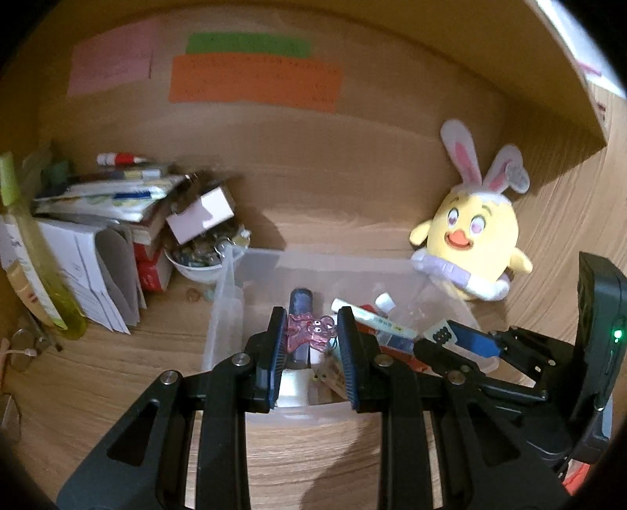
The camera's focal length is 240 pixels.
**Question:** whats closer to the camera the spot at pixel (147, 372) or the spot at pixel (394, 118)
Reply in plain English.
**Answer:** Between the spot at pixel (147, 372) and the spot at pixel (394, 118), the one closer to the camera is the spot at pixel (147, 372).

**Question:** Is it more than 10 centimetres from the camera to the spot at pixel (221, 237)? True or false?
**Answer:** True.

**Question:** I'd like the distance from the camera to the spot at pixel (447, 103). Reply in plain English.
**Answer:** Along the camera's viewing axis, the spot at pixel (447, 103) is 26.7 centimetres out.

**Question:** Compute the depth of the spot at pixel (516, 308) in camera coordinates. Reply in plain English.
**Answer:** The spot at pixel (516, 308) lies at roughly 29.2 centimetres from the camera.

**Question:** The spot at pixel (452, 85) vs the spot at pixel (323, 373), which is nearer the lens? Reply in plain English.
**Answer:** Looking at the spot at pixel (452, 85) and the spot at pixel (323, 373), what sits nearer the lens is the spot at pixel (323, 373).

